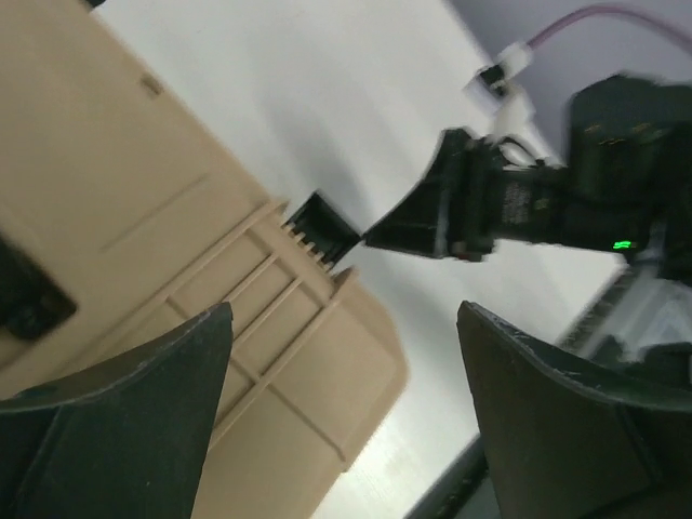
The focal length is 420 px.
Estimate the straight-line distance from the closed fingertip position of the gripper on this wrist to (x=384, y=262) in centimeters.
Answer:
34.4

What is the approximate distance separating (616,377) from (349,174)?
448mm

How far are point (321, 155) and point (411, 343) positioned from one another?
242 millimetres

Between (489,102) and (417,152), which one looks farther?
(417,152)

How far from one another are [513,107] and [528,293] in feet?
1.042

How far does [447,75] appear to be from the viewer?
653mm

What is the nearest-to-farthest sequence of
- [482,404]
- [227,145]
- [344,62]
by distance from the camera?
[482,404] → [227,145] → [344,62]

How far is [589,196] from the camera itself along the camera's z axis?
26.8cm

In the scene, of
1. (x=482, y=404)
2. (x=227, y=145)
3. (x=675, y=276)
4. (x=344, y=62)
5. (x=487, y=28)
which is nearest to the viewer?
(x=482, y=404)

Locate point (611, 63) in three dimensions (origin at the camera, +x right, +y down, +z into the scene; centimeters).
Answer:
(39.8, -30.4, 63.6)

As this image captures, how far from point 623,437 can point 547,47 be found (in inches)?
31.08

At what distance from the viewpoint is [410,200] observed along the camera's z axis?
0.347 metres

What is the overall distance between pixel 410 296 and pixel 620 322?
0.379 m

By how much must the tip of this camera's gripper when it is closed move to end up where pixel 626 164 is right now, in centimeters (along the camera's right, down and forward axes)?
(16.3, -7.5, 9.4)

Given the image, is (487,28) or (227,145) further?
(487,28)

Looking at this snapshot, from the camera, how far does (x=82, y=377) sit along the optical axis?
8.4 centimetres

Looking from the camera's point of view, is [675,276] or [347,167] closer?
[675,276]

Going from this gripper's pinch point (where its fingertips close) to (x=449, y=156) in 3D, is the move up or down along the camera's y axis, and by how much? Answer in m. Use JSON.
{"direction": "up", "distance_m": 0.099}

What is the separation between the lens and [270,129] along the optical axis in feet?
1.578

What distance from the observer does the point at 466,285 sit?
21.02 inches

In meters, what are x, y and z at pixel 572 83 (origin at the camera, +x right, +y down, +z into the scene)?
(0.366, -0.294, 0.687)

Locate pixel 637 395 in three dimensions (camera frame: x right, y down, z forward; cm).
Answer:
(4.7, 2.2, 6.9)

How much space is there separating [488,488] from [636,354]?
1.141ft

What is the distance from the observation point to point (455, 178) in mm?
326

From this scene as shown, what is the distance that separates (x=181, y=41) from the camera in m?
0.469

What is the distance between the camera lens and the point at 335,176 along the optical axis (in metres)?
0.498

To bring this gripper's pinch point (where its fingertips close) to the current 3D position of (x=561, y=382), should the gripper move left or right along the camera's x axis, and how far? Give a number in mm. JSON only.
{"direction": "right", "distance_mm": 42}
